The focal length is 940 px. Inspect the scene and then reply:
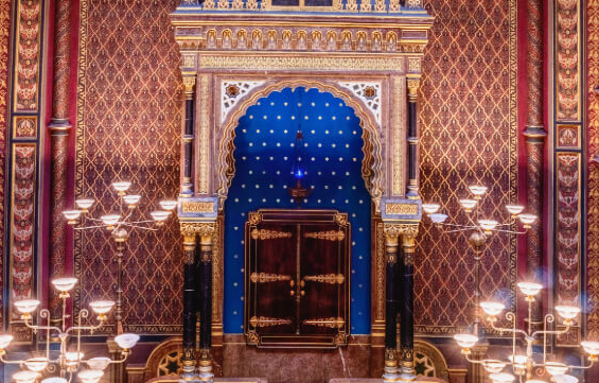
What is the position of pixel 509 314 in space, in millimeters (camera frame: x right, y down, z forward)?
(1877, 1100, 8404)

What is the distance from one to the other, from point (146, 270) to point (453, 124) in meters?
4.06

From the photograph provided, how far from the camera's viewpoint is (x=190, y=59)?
9.90 metres

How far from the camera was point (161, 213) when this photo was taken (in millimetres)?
10066

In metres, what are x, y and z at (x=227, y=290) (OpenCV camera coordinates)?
(-0.87, 1.18, 11.31)

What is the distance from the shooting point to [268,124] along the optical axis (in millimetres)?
11081

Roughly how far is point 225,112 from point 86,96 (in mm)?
2177

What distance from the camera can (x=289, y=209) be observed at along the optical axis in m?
11.3

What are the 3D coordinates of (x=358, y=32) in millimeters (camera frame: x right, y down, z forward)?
(620, -1658, 9890)

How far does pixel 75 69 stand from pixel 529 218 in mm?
5530

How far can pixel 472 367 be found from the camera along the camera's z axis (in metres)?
10.4

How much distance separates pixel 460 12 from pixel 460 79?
2.58 ft

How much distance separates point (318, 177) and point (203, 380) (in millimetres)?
2815

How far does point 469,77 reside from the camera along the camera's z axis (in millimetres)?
11283

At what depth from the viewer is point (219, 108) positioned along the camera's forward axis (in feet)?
32.7

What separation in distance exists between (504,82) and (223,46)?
3.52m

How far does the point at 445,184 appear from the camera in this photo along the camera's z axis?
1130 cm

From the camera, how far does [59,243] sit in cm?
1112
